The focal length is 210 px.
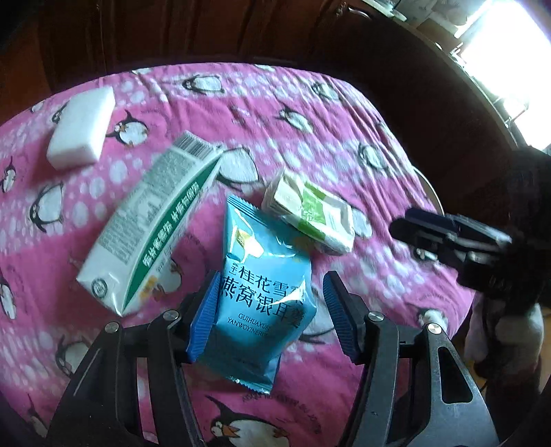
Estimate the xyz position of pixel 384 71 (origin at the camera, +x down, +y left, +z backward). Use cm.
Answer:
(-99.6, -72.0, -95.5)

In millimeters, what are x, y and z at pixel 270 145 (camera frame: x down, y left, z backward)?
(-83, 3, -210)

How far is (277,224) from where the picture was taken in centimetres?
15.0

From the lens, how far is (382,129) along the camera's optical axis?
29.4cm

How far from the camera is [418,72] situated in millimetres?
756

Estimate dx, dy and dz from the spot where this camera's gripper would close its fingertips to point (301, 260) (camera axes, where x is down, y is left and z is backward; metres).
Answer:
(-0.012, -0.019, -0.007)

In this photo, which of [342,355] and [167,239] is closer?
[167,239]

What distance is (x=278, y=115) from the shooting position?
0.23 m

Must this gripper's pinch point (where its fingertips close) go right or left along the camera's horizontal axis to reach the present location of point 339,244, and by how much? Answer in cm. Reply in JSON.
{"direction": "right", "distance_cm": 5.2}

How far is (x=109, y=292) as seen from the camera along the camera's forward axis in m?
0.08

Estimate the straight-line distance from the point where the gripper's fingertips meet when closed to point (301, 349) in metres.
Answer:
0.07

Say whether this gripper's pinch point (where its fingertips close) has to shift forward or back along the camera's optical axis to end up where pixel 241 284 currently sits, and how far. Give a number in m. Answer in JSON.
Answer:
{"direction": "back", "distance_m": 0.020}

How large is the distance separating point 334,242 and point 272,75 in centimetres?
26.5

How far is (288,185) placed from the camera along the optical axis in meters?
0.17

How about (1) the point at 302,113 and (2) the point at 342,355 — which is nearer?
(2) the point at 342,355

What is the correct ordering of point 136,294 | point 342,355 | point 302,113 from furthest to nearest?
point 302,113
point 342,355
point 136,294

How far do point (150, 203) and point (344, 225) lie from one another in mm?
148

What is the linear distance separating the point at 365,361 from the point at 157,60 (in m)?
1.32

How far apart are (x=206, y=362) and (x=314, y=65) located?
1.57 metres

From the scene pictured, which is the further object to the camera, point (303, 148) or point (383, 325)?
point (303, 148)

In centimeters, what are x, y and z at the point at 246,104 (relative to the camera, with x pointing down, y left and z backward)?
(-14.4, 3.2, -22.2)

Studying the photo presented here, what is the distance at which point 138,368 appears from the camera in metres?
0.10

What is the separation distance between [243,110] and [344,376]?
11.13 inches

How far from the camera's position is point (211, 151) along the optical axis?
130 millimetres

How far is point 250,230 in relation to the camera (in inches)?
5.29

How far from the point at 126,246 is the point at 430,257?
0.994ft

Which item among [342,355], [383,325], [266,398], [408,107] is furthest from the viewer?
[408,107]
